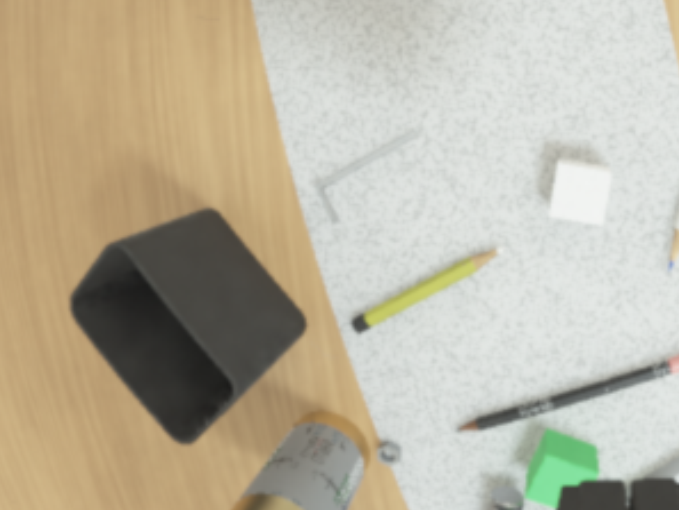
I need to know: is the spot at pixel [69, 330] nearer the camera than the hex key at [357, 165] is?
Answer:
no
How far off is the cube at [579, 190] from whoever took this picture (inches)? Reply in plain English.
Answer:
The range from the camera to the cube at [579, 190] is 11.2 inches.
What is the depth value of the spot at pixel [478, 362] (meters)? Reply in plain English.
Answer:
In camera coordinates, the spot at pixel [478, 362] has a depth of 0.347 meters.
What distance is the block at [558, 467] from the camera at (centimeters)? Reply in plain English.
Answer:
The block at [558, 467] lies at roughly 31.5 centimeters from the camera.
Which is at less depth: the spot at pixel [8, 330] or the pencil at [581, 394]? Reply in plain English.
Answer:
Between the spot at pixel [8, 330] and the pencil at [581, 394], the one that comes first in depth is the pencil at [581, 394].
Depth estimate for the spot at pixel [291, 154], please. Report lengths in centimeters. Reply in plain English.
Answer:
Looking through the camera, the spot at pixel [291, 154] is about 35.4 centimeters away.
